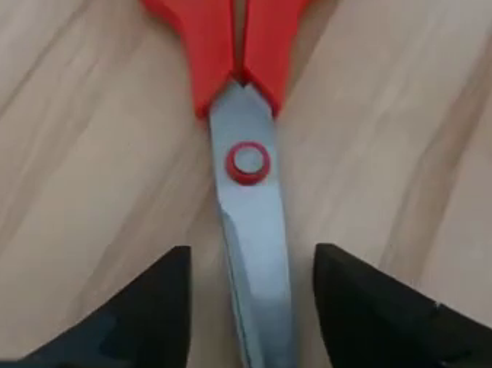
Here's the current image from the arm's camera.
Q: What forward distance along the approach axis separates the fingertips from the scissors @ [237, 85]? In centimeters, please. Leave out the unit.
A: 3.0
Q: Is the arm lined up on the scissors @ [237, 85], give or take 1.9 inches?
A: Yes
